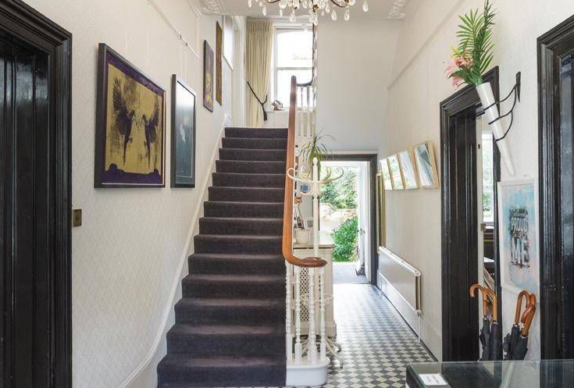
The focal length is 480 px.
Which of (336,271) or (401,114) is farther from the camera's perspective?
(336,271)

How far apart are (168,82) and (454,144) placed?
99.3 inches

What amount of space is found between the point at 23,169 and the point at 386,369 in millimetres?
3295

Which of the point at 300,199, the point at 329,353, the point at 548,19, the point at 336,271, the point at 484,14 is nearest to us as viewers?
the point at 548,19

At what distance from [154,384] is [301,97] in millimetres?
4217

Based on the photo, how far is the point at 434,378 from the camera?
1351 millimetres

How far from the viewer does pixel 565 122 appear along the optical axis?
6.59 ft

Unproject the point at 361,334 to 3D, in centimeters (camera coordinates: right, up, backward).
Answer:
(86, -157, -540)

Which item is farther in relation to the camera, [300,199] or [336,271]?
[336,271]

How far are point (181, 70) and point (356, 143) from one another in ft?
12.9

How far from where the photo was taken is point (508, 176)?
8.54ft

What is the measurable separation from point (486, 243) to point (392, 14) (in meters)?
3.24

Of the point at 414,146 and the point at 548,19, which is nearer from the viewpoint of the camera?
the point at 548,19

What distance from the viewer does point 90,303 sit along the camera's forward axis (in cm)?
283

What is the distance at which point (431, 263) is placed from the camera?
450 cm

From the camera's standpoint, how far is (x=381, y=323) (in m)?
5.82

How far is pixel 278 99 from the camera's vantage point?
353 inches

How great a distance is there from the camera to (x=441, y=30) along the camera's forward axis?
156 inches

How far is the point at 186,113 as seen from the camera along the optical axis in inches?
187

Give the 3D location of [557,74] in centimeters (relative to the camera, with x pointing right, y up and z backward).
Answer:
(123, 54, -202)

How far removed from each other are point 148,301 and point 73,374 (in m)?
1.28

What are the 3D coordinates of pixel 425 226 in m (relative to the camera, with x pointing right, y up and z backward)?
(1.41, -0.32, -4.76)

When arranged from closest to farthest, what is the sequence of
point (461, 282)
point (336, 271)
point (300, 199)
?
point (461, 282), point (300, 199), point (336, 271)
